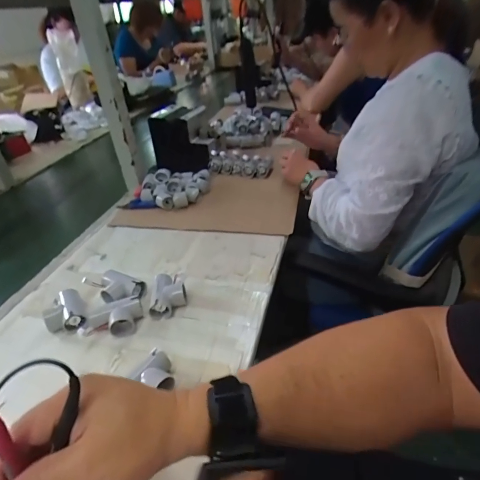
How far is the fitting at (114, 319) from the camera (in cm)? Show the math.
Edges: (77, 331), (143, 314)
Physical size ≈ 10.0 cm
Apparent size = √((143 − 77)² + (331 − 314)²) = 68 px
Focal length ≈ 360 px
Distance = focal length × physical size / apparent size = 360 × 10.0 / 68 = 52.9 cm
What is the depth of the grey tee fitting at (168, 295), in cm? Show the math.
Edges: (167, 274), (167, 318)
Physical size ≈ 7.0 cm
Apparent size = 318 − 274 = 44 px
Distance = focal length × physical size / apparent size = 360 × 7.0 / 44 = 57.3 cm
